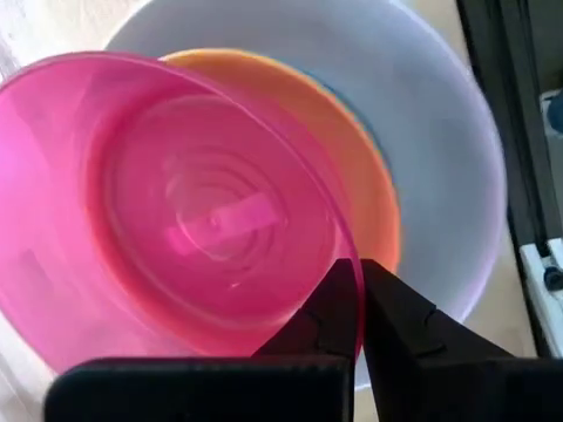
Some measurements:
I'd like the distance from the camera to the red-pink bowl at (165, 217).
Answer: ~13.7 cm.
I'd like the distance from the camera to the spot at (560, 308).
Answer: ~16.5 cm.
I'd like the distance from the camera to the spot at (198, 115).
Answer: ~12.1 cm.
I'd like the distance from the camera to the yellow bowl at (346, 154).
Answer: ~11.3 cm.
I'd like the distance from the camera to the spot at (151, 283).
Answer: ~14.6 cm.
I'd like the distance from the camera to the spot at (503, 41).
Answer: ~15.7 cm.
